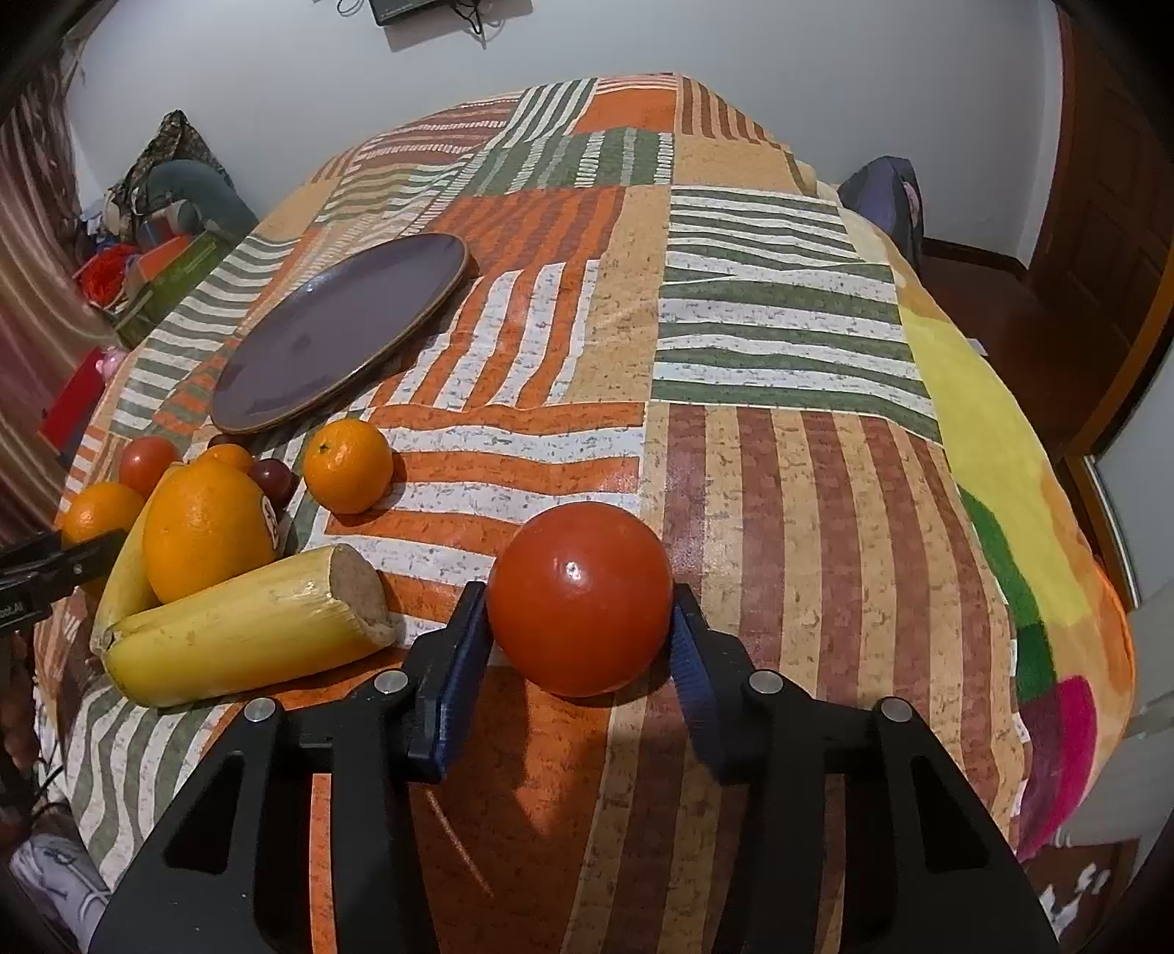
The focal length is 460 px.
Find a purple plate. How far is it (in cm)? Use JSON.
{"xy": [340, 323], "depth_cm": 25.8}
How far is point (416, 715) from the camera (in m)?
0.068
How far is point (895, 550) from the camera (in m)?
0.112
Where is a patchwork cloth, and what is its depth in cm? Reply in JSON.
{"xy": [679, 336], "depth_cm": 18.8}
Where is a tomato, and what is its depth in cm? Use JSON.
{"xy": [580, 588], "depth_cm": 9.1}
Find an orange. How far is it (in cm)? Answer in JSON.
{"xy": [348, 465], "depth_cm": 14.0}
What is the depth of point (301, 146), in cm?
96.2
